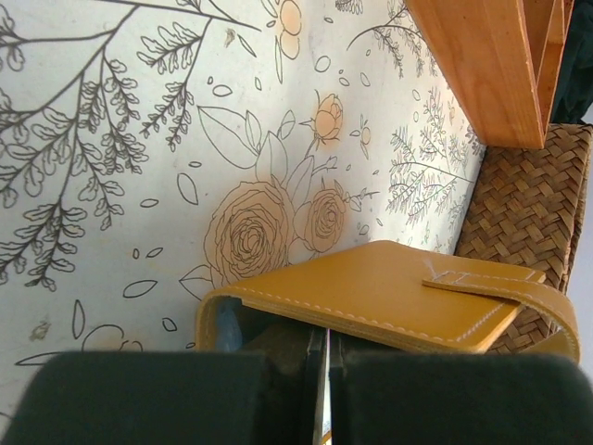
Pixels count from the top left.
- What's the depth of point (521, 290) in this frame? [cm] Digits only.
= 10.8
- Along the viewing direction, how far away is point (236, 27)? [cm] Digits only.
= 11.2
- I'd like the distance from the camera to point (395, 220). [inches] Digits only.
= 8.4
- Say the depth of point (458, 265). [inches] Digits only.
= 5.6
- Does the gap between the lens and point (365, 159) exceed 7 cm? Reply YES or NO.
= YES
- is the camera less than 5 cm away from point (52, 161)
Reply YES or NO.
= NO
